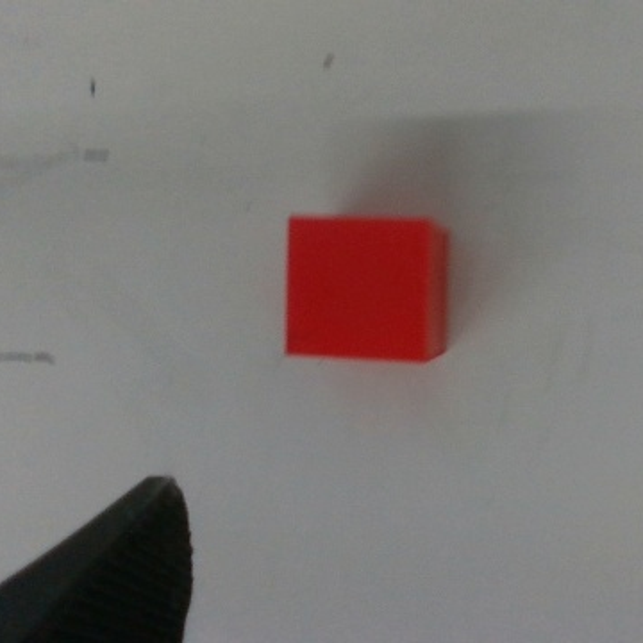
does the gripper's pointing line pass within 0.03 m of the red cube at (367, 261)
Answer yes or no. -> Yes.
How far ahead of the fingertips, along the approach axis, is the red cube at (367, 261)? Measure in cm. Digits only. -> 15.0
